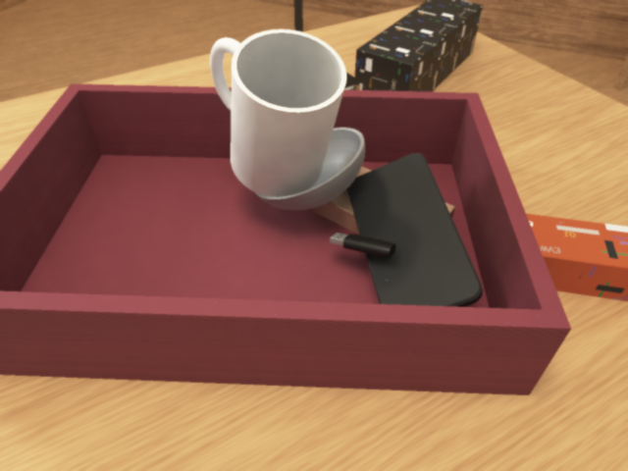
The distance from the box near <419, 48> to the USB stick near <364, 244> is 11.3 in.
Judging from the image, the mug is about 4.7 in long.
The image puts the phone near <417, 235> at a depth of 14.7 in.
Of the mug and the box near <419, 48>, nearest the camera position is the mug.
The width across the mug works out to 3.1 in.
